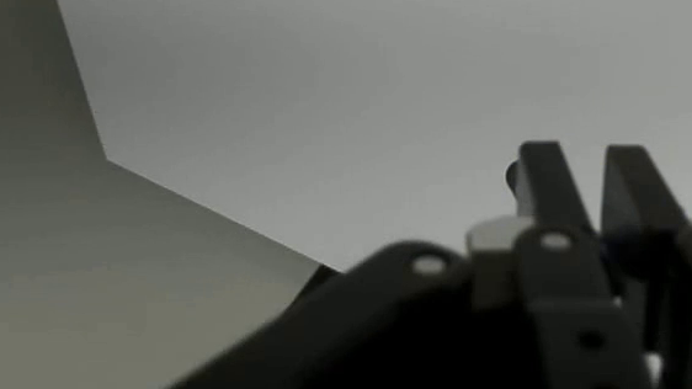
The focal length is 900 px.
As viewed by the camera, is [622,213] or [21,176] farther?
[21,176]

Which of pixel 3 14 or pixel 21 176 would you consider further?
pixel 3 14

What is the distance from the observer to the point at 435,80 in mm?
553

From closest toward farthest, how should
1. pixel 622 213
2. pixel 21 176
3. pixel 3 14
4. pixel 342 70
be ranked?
pixel 622 213 → pixel 342 70 → pixel 21 176 → pixel 3 14

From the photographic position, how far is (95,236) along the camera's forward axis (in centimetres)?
83.6

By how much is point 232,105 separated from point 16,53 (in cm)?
37.4

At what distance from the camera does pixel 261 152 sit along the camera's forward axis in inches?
28.25

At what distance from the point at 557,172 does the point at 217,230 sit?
2.317ft

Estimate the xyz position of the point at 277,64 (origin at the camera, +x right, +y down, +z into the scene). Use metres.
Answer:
(-0.047, -0.090, 0.627)

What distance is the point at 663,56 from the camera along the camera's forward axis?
17.61 inches

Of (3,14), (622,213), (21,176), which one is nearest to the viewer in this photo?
(622,213)

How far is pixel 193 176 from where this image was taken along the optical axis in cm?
80.5

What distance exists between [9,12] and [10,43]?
4.6cm

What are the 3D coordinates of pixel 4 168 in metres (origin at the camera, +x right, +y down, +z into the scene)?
(-0.315, -0.027, 0.875)

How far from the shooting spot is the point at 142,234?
2.752 ft

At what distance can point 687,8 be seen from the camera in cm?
42.0

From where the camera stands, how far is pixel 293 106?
653 millimetres

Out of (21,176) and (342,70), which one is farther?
(21,176)

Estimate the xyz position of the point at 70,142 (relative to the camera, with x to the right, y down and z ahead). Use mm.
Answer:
(-262, -52, 895)

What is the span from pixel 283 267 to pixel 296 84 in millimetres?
237

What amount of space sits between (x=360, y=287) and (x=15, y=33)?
0.941m

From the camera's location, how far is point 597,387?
9.1cm
